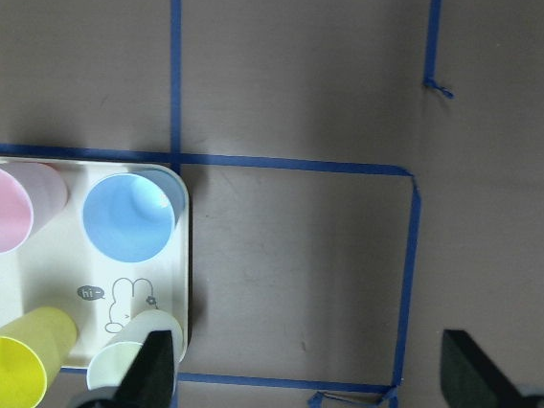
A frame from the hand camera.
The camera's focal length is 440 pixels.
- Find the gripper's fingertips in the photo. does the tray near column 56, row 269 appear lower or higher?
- Higher.
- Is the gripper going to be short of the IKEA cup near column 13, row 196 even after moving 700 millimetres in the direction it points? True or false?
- False.
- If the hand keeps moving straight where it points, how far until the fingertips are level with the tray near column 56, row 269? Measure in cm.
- Approx. 29.0 centimetres.
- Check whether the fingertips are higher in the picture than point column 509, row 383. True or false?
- True.
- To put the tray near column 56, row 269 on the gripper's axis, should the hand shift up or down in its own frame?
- Down.
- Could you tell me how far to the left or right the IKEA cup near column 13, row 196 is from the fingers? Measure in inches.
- 10.7 inches left.
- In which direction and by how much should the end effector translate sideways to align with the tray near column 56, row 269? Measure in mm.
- 242 millimetres left.
